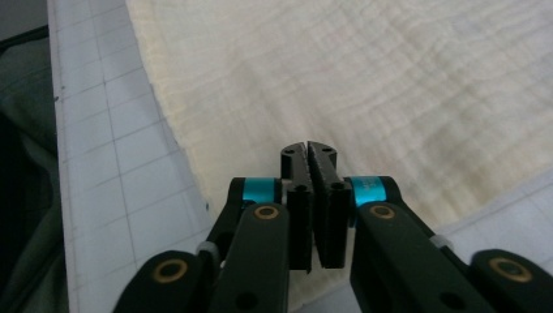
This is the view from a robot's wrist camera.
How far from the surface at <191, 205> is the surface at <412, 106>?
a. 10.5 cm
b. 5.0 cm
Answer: a
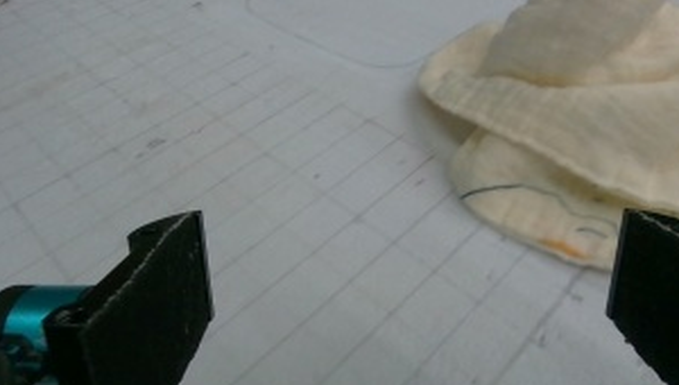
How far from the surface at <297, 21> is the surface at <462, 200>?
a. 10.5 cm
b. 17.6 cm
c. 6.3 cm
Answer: b
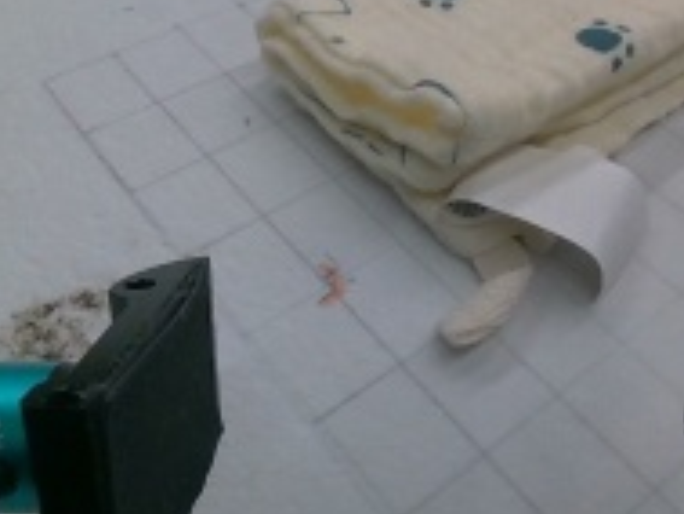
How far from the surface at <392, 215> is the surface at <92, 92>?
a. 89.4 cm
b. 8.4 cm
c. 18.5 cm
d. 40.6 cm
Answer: b
